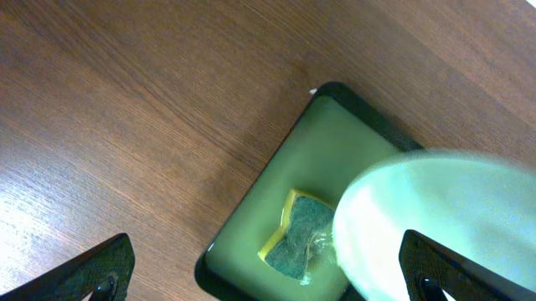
Relative to where the gripper currently aims, the sponge lies 2.6 cm to the right and 16.7 cm down.
Looking down the gripper's axis, the fingertips are behind the sponge by 16.3 cm.
